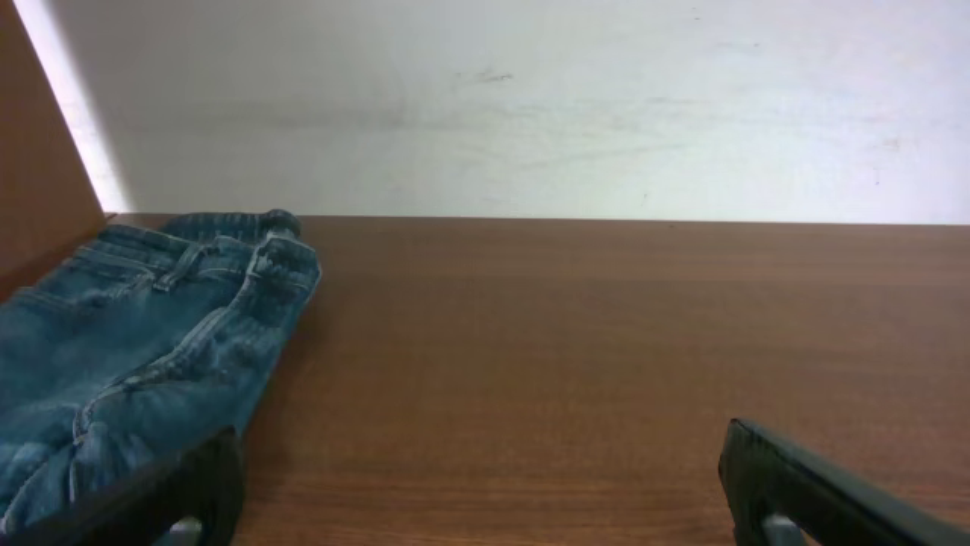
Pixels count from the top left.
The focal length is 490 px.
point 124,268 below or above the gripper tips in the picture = Above.
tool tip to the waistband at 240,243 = 40.7 centimeters.
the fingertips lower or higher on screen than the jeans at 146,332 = Lower.
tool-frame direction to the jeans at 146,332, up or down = Down.
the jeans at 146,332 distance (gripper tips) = 36.0 centimeters.
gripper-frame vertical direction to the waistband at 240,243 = Down.
